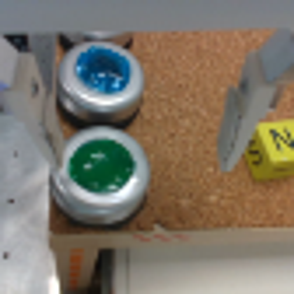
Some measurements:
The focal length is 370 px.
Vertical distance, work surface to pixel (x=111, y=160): 4 centimetres
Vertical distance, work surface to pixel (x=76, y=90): 4 centimetres
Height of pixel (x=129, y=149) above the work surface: 4 centimetres
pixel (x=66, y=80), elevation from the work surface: 4 centimetres
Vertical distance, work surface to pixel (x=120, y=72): 4 centimetres
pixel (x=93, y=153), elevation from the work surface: 4 centimetres
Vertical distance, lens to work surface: 26 centimetres
